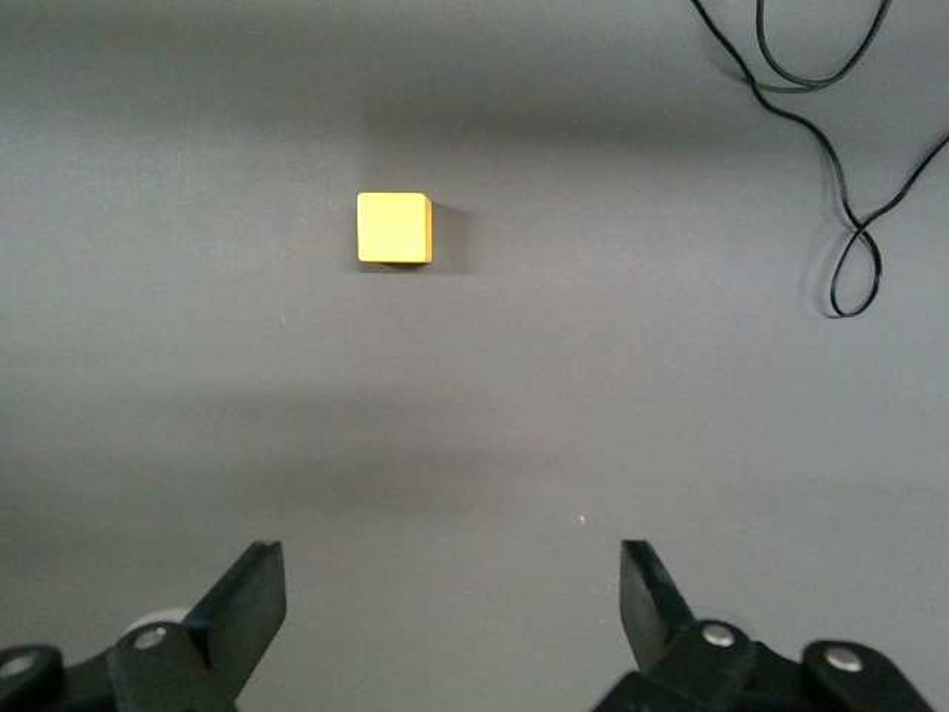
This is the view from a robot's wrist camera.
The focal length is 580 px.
Prompt: Planning a pinch grasp on the small yellow cube at (393, 221): how wide is it (cm)? Just the number.
Response: 5.3

Prompt: Work out how far the small yellow cube at (393, 221) is from the camera's viewpoint. In cm, please. Just the number.
Response: 41.9

